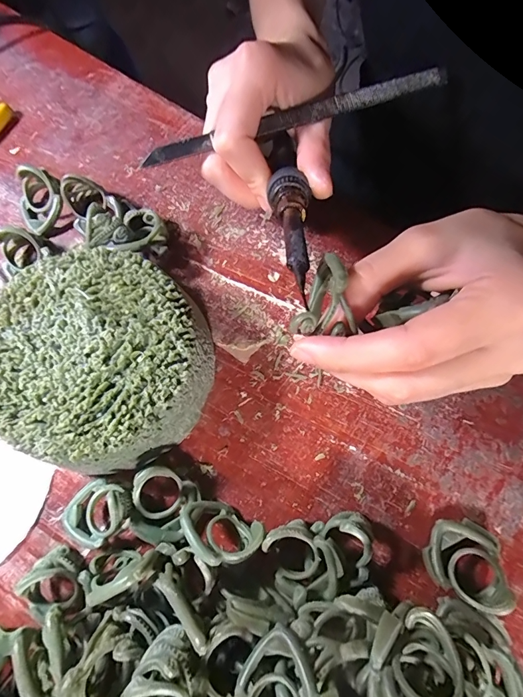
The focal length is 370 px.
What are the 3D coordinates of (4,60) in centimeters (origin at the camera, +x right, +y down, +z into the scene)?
(-18.8, -21.1, 27.4)

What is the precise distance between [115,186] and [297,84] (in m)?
0.129

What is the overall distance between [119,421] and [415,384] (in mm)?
120

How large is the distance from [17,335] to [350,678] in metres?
0.196

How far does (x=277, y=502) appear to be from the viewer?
0.191 metres

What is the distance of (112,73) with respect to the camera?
272mm

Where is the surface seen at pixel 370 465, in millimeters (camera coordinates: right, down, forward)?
(57, 61, 196)

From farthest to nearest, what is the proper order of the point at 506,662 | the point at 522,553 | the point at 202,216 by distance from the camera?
the point at 202,216 → the point at 522,553 → the point at 506,662

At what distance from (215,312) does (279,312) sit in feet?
0.124

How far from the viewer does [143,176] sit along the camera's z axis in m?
0.247

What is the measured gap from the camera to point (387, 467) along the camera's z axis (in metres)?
0.196

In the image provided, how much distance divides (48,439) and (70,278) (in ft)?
0.247

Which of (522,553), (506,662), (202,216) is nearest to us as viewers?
(506,662)

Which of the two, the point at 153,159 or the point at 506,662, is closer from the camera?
the point at 506,662

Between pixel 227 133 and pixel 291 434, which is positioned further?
pixel 291 434

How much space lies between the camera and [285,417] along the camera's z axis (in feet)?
0.666

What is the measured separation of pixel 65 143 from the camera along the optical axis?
253 mm

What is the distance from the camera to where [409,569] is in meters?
0.183

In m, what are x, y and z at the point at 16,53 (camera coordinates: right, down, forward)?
(-0.180, -0.218, 0.276)

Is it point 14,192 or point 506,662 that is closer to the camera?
point 506,662

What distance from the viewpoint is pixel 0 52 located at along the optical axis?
27.6 centimetres

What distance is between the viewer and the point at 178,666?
0.135m

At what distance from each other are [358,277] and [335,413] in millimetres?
86
